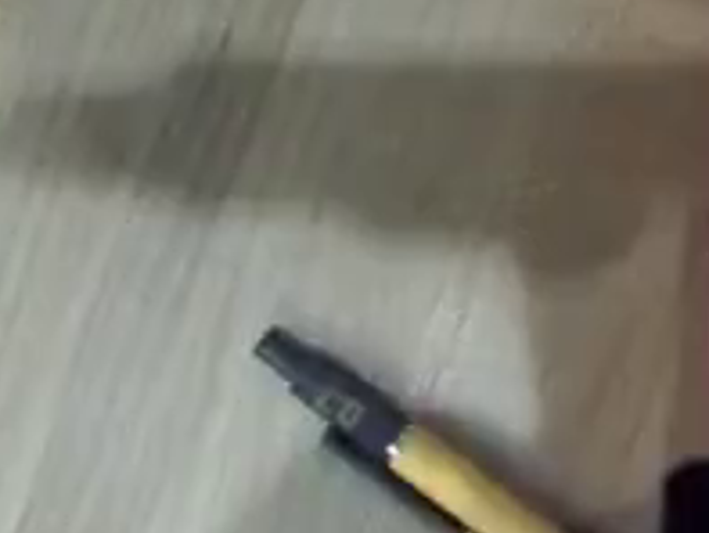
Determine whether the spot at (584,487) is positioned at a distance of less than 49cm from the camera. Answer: yes
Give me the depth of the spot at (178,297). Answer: approx. 26.9cm
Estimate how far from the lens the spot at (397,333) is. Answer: approx. 26.6cm
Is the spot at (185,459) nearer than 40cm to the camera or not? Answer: yes
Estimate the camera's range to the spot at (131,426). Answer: approx. 27.0cm
